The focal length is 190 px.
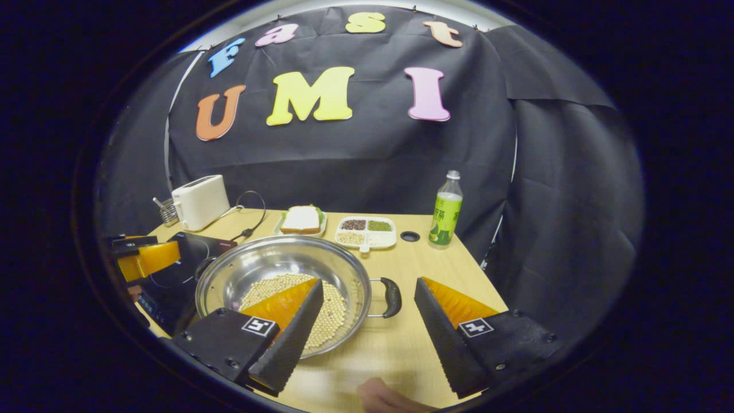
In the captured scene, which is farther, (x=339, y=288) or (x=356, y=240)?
(x=356, y=240)

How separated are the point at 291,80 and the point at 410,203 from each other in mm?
816

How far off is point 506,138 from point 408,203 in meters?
0.599

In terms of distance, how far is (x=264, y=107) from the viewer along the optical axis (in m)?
0.559

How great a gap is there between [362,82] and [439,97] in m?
0.320

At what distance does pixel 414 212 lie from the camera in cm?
79.1

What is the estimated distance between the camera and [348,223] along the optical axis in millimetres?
550

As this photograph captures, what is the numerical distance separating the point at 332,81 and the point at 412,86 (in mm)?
324

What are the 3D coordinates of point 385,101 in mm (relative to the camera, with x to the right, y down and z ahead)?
(65, -485, 601)

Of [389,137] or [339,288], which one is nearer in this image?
[339,288]

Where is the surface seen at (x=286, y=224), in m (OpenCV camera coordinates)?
(-0.231, 0.043, 0.478)

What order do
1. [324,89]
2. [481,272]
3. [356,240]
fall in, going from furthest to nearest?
[324,89]
[356,240]
[481,272]

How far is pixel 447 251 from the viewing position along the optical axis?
17.10 inches

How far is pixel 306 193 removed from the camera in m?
0.734

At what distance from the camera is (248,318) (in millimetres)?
64

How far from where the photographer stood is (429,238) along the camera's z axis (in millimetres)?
465

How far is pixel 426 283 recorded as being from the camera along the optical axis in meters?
0.124

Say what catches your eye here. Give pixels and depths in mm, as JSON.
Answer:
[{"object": "wooden table", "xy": [401, 343], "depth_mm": 204}]
